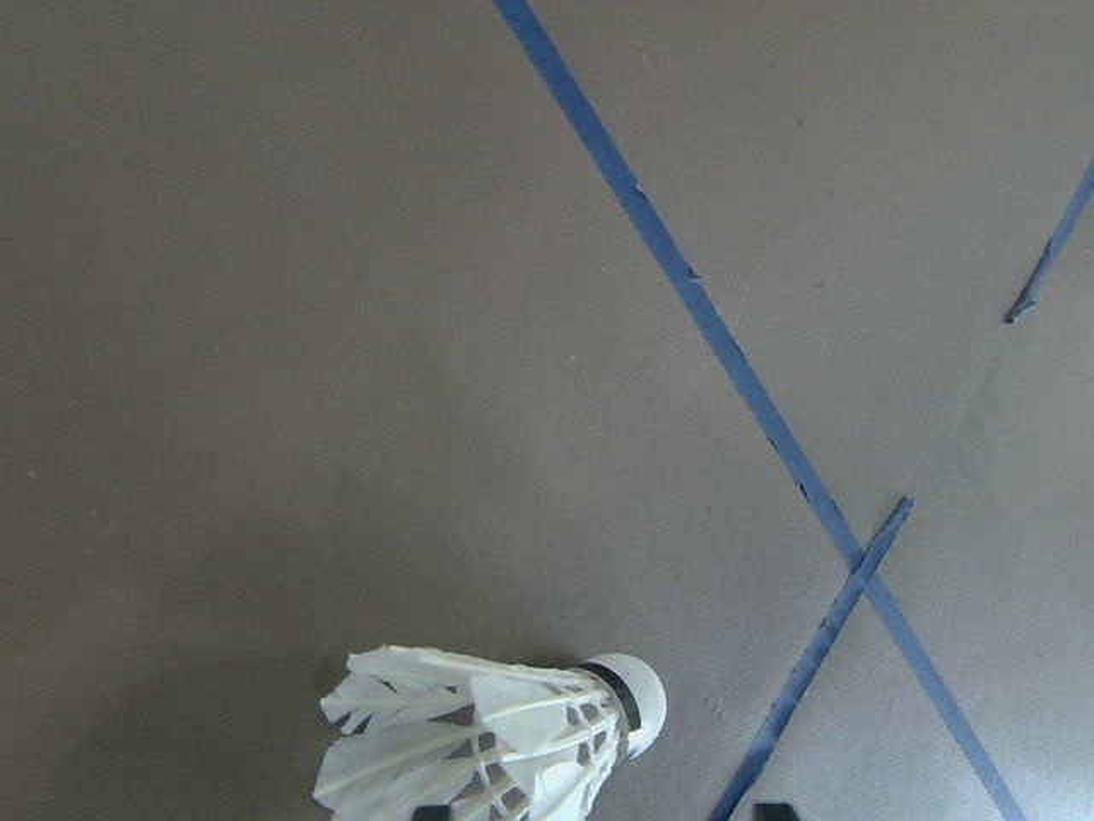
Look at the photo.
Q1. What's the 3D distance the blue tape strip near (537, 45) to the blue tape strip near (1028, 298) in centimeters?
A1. 27.6 cm

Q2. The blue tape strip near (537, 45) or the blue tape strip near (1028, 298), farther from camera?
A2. The blue tape strip near (1028, 298)

